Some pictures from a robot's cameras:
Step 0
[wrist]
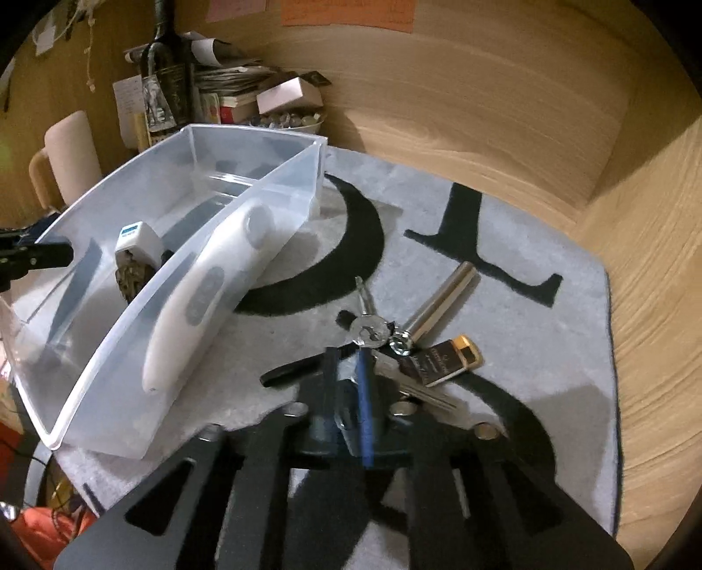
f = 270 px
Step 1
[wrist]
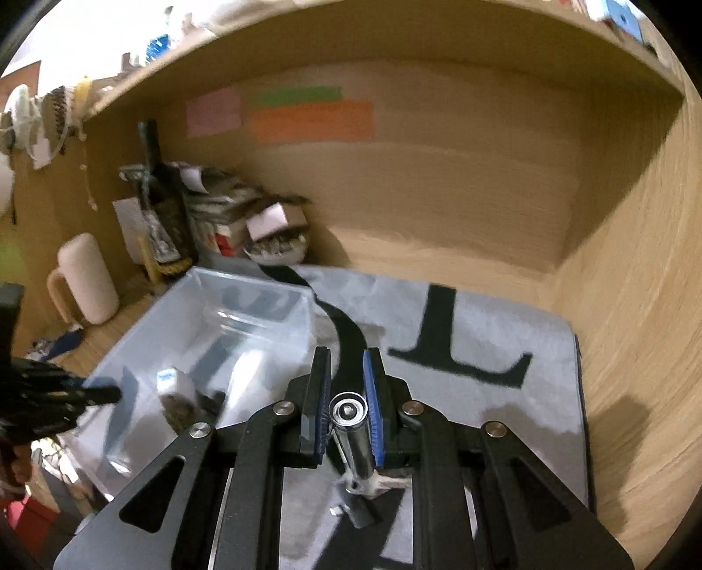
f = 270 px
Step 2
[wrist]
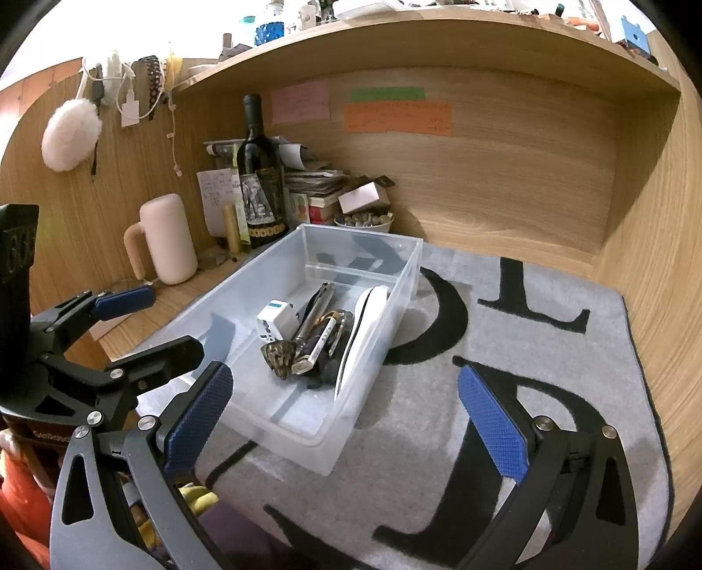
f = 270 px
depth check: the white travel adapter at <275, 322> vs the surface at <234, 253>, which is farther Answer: surface at <234, 253>
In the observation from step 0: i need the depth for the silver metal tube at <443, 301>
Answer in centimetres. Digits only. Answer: 18.5
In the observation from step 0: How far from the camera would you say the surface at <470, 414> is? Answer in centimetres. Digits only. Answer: 14.1
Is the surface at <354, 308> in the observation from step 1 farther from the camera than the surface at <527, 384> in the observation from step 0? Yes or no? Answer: yes
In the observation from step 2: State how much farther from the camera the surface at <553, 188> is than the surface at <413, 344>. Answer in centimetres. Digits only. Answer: 7.1
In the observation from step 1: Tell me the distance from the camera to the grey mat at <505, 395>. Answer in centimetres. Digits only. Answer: 23.6
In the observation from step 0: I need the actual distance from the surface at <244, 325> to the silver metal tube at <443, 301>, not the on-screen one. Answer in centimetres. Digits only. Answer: 13.7
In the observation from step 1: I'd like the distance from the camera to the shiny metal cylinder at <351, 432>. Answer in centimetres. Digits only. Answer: 10.2
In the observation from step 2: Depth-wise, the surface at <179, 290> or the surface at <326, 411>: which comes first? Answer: surface at <326, 411>
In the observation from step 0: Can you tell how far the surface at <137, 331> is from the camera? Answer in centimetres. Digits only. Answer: 9.5
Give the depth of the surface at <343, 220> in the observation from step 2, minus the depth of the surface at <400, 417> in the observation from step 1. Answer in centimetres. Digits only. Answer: 39.9
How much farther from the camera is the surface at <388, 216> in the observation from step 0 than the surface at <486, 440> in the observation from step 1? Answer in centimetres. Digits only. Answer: 19.4
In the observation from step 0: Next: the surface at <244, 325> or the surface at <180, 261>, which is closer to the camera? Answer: surface at <180, 261>
